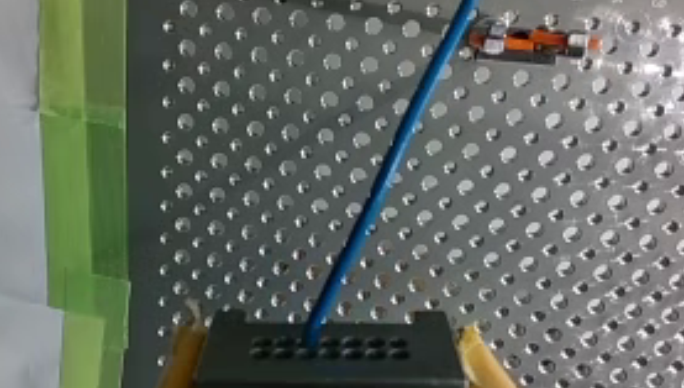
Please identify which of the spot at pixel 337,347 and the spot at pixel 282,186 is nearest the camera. Pretty sure it's the spot at pixel 337,347.
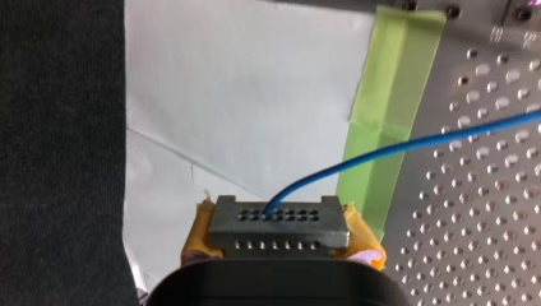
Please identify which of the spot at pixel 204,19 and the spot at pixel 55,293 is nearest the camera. Pretty sure it's the spot at pixel 204,19.
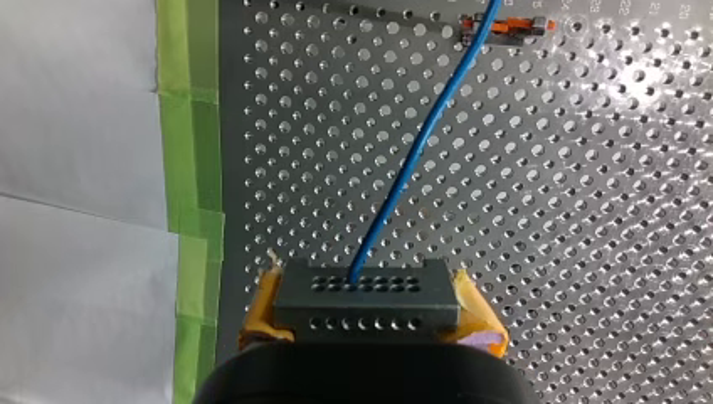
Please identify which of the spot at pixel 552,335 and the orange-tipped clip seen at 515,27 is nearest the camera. Pretty sure it's the orange-tipped clip seen at 515,27.
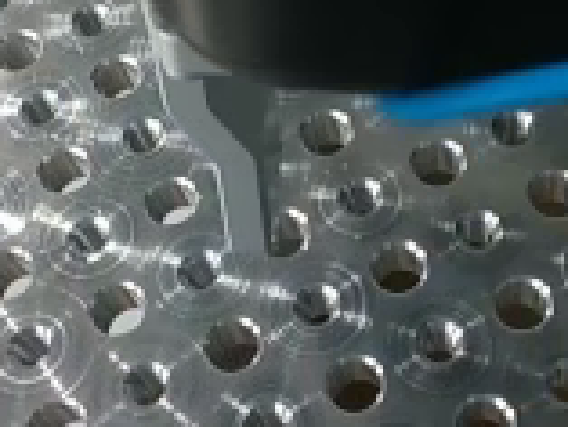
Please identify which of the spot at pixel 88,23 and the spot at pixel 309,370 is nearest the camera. Pretty sure it's the spot at pixel 309,370.
